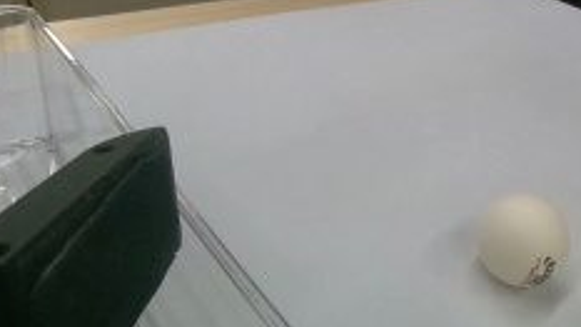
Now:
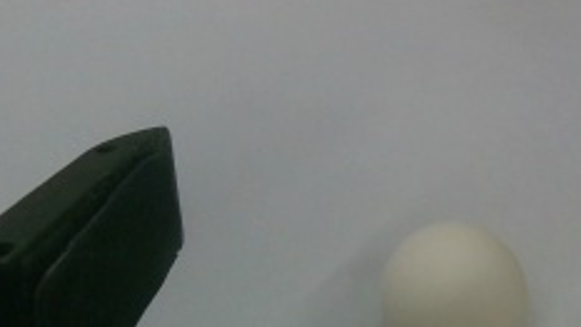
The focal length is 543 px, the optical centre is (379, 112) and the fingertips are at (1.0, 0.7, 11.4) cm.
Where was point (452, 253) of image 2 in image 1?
[523, 205]
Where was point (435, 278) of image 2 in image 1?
[511, 220]
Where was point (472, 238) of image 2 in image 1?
[534, 201]
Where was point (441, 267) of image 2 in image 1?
[517, 211]
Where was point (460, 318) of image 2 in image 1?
[529, 238]
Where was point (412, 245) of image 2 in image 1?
[497, 203]
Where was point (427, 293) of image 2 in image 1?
[509, 224]
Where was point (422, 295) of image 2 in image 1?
[505, 225]
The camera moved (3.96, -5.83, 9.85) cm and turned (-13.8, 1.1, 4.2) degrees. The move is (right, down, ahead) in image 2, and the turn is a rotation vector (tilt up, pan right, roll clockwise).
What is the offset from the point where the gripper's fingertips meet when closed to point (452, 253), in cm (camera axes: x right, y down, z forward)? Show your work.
In image 1: (523, 205)
Lens distortion: small
With the camera's turn undone = (523, 205) rotated by (13.8, -1.1, -4.2) degrees = (512, 63)
Disparity in y = 63 − 253 = -190 px
Pixels from centre = 63 − 112 = -49 px
Depth = (focal length × move down − pixels from centre × move ahead) ÷ disparity = (543 × (-5.83) − (-49) × 9.85) ÷ (-190) = (-3165.69 − (-482.65)) ÷ (-190) = -2683.04 ÷ (-190) = 14.1 cm
Right of the camera = (x − centre x) × depth ÷ focal length = (452 − 379) × 14.1 ÷ 543 = 1.9 cm
Down from the camera = (y − centre y) × depth ÷ focal length = (253 − 112) × 14.1 ÷ 543 = 3.7 cm
From the fingertips = (right, down, depth) − fingertips = (1.9, 3.7, 14.1) − (1.0, 0.7, 11.4) = (0.9, 3.0, 2.7) cm
Between the fingers? no
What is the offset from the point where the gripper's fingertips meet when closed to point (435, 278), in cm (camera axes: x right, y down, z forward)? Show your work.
In image 1: (511, 220)
Lens distortion: small
With the camera's turn undone = (511, 220) rotated by (13.8, -1.1, -4.2) degrees = (501, 78)
Disparity in y = 78 − 278 = -200 px
Pixels from centre = 78 − 112 = -34 px
Depth = (focal length × move down − pixels from centre × move ahead) ÷ disparity = (543 × (-5.83) − (-34) × 9.85) ÷ (-200) = (-3165.69 − (-334.9)) ÷ (-200) = -2830.79 ÷ (-200) = 14.2 cm
Right of the camera = (x − centre x) × depth ÷ focal length = (435 − 379) × 14.2 ÷ 543 = 1.5 cm
Down from the camera = (y − centre y) × depth ÷ focal length = (278 − 112) × 14.2 ÷ 543 = 4.3 cm
From the fingertips = (right, down, depth) − fingertips = (1.5, 4.3, 14.2) − (1.0, 0.7, 11.4) = (0.5, 3.6, 2.8) cm
Between the fingers? no
